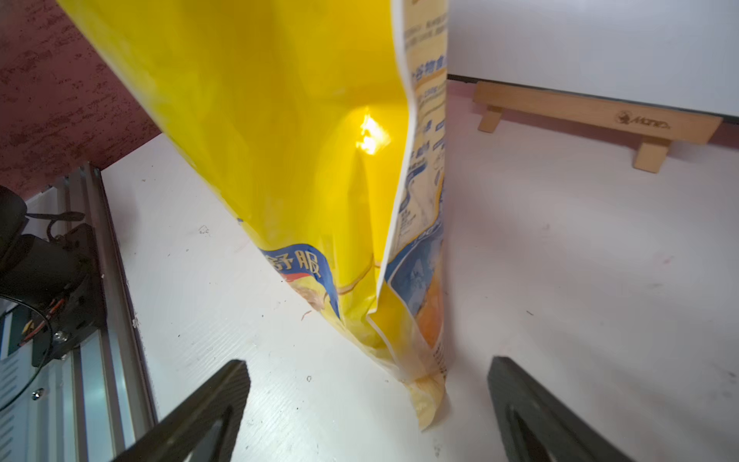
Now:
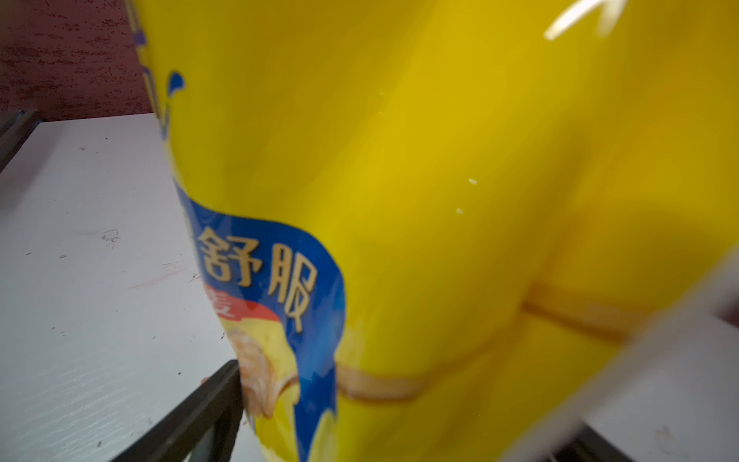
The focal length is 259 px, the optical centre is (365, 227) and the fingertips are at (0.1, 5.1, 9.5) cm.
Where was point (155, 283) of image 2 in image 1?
[245, 247]
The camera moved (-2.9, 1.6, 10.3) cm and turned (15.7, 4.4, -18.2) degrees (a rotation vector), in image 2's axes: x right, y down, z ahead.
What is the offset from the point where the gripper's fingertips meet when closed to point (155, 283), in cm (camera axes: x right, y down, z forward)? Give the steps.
In image 1: (245, 247)
Lens distortion: small
Corrected for the turn = (245, 247) rotated by (-15.7, -4.4, 18.2) degrees = (203, 277)
Parallax in x = 203 - 155 = 48 px
Pixels from centre = 203 - 365 = -162 px
Depth = (focal length * move right - pixels from centre * move ahead) / parallax = (259 * (-2.9) - (-162) * 10.3) / 48 = (-751.1 - (-1668.6)) / 48 = 917.5 / 48 = 19.1 cm
Right of the camera: about -15.5 cm
Down from the camera: about 3.9 cm
Offset = (right, down, depth) - fingertips = (-15.5, 3.9, 19.1) - (0.1, 5.1, 9.5) = (-15.6, -1.2, 9.6) cm
Is that point where the fingertips would close? no
